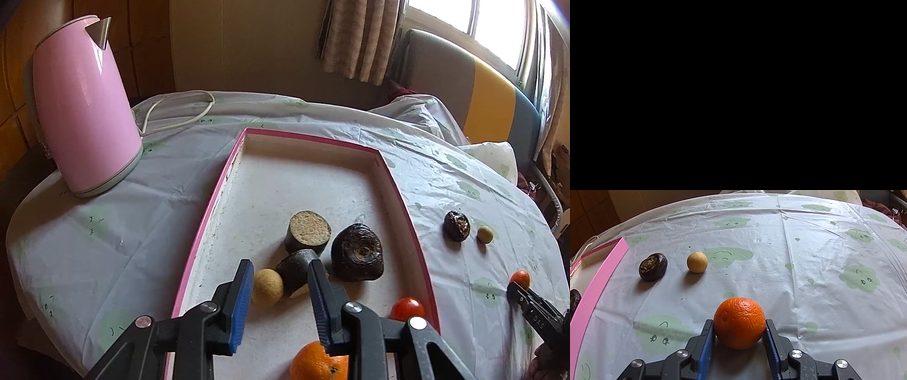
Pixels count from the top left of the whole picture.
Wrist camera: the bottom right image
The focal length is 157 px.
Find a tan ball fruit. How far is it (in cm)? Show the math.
Position in the image: (697, 262)
Opposite edges: (697, 251), (697, 273)
Size in the image = 273 − 251 = 22 px
True size ≈ 2.6 cm
Distance = focal length × true size / size in the image = 157 × 2.6 / 22 = 18.6 cm
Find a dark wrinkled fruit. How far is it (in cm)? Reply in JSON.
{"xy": [653, 266], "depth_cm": 17.7}
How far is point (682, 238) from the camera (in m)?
0.254
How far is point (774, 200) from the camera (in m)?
0.328
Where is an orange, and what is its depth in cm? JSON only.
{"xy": [739, 323], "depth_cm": 9.8}
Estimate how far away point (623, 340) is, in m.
0.126
